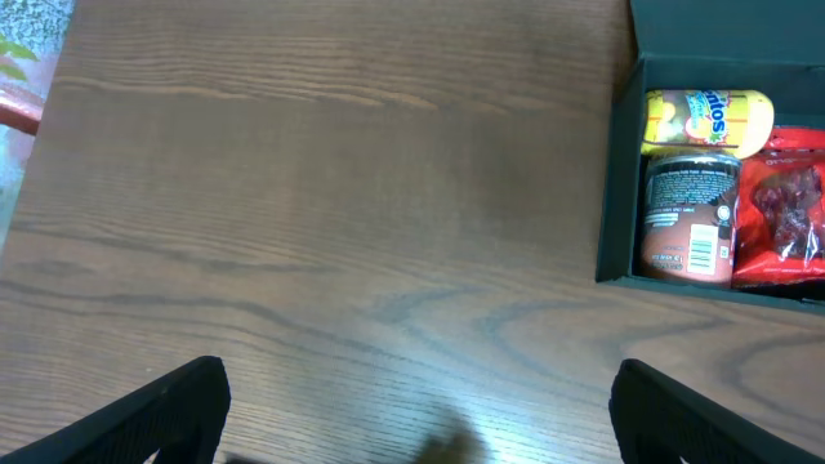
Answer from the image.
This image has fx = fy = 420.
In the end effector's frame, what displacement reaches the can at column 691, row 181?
In gripper coordinates, the offset from the fingertips to the can at column 691, row 181 is 214 millimeters to the right, 34 millimeters down and 235 millimeters forward.
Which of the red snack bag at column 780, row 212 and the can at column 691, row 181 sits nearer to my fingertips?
Looks like the can.
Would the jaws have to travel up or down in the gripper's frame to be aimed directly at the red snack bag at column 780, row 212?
In the gripper's own frame, the vertical direction toward the red snack bag at column 780, row 212 is down.
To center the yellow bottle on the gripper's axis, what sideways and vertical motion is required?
Needs 234 millimeters to the right and 4 millimeters up to point at the yellow bottle.
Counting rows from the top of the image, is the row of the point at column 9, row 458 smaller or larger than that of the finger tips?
The row number is larger for the point at column 9, row 458.
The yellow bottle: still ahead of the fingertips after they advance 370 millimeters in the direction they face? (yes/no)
No.
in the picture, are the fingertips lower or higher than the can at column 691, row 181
In the picture, the fingertips appear lower than the can at column 691, row 181.
